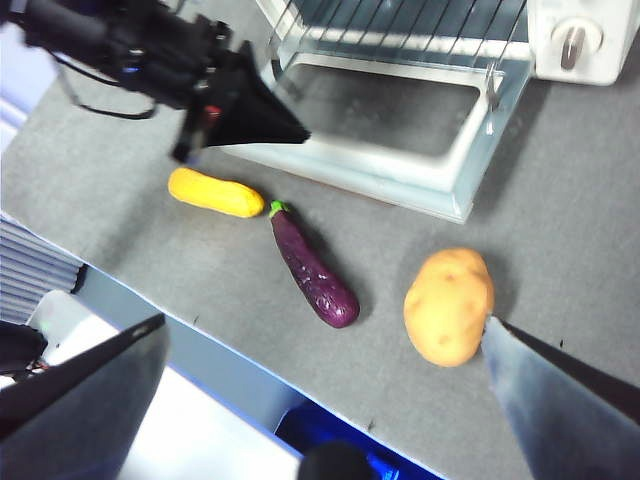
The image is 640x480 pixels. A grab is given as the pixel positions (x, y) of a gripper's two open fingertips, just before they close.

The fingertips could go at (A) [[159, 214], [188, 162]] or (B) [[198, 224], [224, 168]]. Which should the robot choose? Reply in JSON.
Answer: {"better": "B", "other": "misses"}

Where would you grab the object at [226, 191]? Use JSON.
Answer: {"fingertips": [[211, 220], [231, 179]]}

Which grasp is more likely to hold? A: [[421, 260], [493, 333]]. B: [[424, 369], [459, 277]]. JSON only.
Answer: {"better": "A", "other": "finger_hits_object"}

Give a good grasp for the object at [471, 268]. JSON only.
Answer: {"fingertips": [[403, 285], [502, 327]]}

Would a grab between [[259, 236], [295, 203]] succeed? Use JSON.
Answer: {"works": false, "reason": "off_balance"}

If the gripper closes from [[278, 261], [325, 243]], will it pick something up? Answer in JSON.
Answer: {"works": true}

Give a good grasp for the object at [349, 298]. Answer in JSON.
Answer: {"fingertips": [[287, 279], [327, 245]]}

